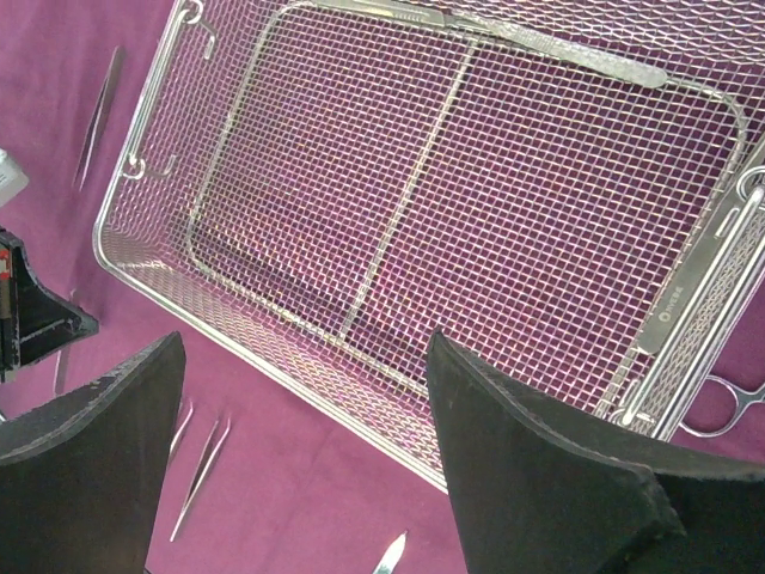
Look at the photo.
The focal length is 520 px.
<question>State the lateral offset of the instrument seen at 746,397 with respect to the gripper tips.
A: 21.2 centimeters right
B: 21.2 centimeters left</question>
<answer>A</answer>
<question>how much to nudge the hand left or right for the tweezers seen at 98,120
A: 18.7 centimeters right
B: 18.7 centimeters left</question>
<answer>B</answer>
<question>What is the depth value of the instrument seen at 746,397?
A: 24.5 centimeters
B: 12.7 centimeters</question>
<answer>A</answer>
<question>Determine the axial distance between the fingertips and the tweezers seen at 98,120.
A: 32.7 centimeters
B: 65.2 centimeters</question>
<answer>A</answer>
